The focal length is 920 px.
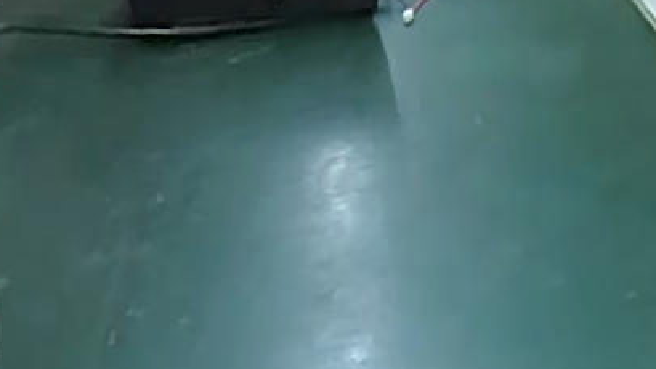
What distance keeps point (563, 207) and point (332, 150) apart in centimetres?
10.6

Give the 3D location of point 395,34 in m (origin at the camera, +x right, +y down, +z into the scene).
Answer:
(0.036, -0.081, 0.501)

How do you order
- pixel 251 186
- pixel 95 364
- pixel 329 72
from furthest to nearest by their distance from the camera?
pixel 329 72 > pixel 251 186 > pixel 95 364

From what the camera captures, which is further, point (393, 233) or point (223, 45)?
point (223, 45)

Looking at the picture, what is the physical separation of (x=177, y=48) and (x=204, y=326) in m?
0.232

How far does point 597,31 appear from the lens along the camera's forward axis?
1.616 ft

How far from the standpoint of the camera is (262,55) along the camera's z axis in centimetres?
48.9

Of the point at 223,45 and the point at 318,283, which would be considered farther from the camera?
the point at 223,45

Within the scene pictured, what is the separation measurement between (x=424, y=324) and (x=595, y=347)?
0.055 m

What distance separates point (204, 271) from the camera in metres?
0.344

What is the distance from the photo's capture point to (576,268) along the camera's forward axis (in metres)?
0.339

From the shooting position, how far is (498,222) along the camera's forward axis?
1.180 ft

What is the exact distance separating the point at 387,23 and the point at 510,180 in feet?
0.520

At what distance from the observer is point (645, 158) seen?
0.390 m

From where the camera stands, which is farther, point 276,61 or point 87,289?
point 276,61

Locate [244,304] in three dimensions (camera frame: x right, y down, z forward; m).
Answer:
(-0.030, 0.042, 0.325)

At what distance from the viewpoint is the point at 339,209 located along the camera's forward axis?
378 mm

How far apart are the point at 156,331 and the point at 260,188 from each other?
9.2 centimetres

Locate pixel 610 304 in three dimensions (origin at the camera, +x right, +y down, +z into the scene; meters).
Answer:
(0.097, 0.041, 0.323)

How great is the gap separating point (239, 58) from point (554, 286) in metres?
0.234

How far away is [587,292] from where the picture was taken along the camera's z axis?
0.327 meters

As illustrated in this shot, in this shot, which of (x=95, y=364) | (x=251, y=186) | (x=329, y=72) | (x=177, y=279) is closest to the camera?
(x=95, y=364)

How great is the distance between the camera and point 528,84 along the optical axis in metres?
0.458
